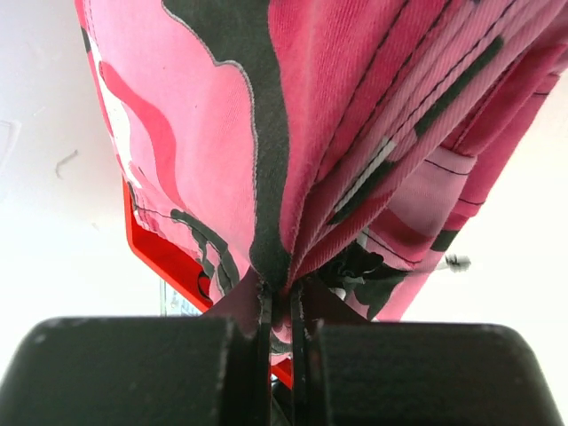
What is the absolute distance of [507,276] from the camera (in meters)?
0.229

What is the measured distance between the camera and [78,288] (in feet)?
1.488

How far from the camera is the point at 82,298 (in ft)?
1.522

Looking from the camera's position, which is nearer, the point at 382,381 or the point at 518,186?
the point at 382,381

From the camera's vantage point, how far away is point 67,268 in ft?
1.408

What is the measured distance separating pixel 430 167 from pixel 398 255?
44 mm

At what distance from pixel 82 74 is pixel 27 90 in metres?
0.053

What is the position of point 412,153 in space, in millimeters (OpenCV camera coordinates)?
(34, -15, 94)

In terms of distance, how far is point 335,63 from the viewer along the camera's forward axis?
76 mm

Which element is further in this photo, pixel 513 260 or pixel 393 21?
pixel 513 260

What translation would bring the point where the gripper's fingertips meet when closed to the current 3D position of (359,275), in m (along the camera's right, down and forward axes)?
(0.037, 0.014, 0.014)

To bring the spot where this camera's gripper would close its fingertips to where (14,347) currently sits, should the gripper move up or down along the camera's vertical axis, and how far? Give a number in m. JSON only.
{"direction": "down", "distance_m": 0.152}

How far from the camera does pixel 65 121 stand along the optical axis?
1.183 ft

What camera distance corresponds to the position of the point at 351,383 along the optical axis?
0.031 meters

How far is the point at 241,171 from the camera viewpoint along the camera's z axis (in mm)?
103

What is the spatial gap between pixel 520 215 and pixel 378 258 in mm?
117

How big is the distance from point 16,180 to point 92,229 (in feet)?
0.344

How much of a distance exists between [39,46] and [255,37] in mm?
336

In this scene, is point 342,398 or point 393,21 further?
point 393,21

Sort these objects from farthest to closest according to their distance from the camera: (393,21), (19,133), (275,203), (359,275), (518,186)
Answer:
(19,133) → (518,186) → (359,275) → (275,203) → (393,21)

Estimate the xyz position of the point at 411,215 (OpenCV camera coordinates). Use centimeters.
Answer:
(5.5, 0.3, 15.2)

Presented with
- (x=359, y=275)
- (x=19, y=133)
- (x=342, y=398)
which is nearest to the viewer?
(x=342, y=398)

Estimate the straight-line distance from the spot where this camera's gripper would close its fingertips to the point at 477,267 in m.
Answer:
0.164

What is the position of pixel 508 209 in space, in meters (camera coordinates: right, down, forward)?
(0.140, 0.001, 0.218)

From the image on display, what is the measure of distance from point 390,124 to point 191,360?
0.241 feet

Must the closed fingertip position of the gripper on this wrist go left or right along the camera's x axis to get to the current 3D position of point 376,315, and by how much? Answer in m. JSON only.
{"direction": "right", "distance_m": 0.047}

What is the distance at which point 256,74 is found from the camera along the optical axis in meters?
0.091
